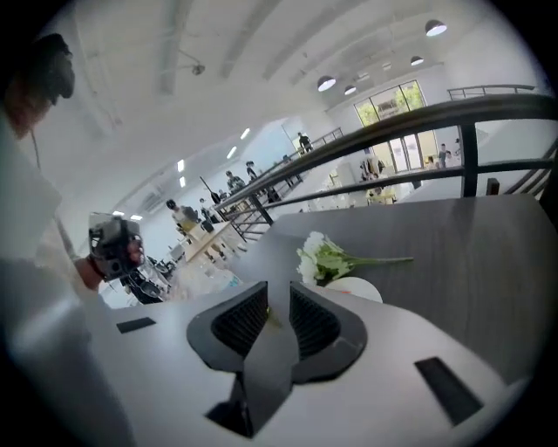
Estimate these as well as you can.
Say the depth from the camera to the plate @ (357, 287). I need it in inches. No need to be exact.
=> About 11 inches.
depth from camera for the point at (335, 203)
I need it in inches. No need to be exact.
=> About 197 inches.
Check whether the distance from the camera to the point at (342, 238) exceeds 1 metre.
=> No.
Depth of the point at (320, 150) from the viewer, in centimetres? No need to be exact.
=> About 55 centimetres.
